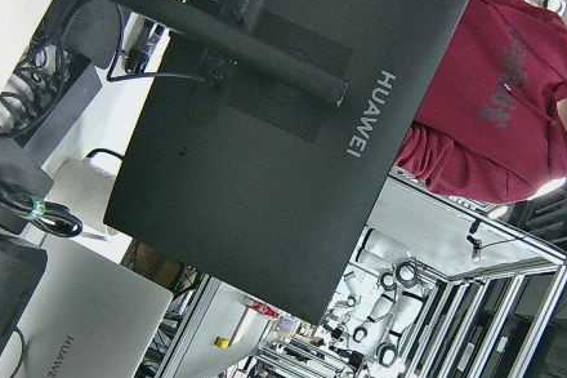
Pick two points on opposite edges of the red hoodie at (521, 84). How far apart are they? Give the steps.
Actual size ~ 48.1 cm
Edge pixels: (470, 197), (554, 15)
Size in the image = sqrt((554 - 470)**2 + (197 - 15)**2) = 200 px
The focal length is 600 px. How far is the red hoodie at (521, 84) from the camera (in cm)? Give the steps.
Distance = focal length * actual size / size in the image = 600 * 48.1 / 200 = 144.3 cm
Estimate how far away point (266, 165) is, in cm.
73.9
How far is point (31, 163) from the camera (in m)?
0.705
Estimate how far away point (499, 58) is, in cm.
139.8
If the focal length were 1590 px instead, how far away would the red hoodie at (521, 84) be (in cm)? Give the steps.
Distance = focal length * actual size / size in the image = 1590 * 48.1 / 200 = 382.4 cm
